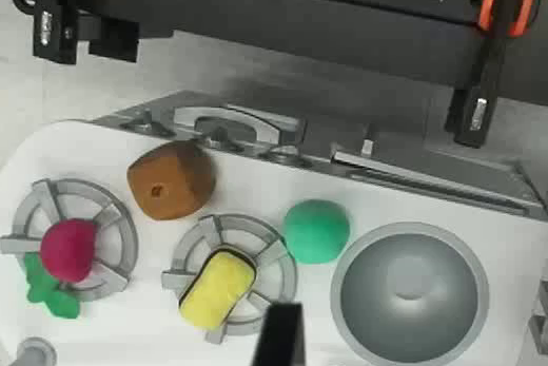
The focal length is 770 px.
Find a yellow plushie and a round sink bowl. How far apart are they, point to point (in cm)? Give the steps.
Yellow plushie: at (219, 288), depth ≈ 74.4 cm
Round sink bowl: at (408, 332), depth ≈ 81.6 cm
Difference across the image ≈ 19.1 cm
Depth difference = 81.6 - 74.4 = 7.2 cm
Total distance = sqrt(difference across the image^2 + depth difference^2) = sqrt(19.1^2 + 7.2^2) = 20.4 cm
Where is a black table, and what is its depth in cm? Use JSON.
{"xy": [337, 6], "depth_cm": 48.0}
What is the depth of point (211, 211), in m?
0.796
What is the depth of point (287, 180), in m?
0.783
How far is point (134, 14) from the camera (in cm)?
49.4
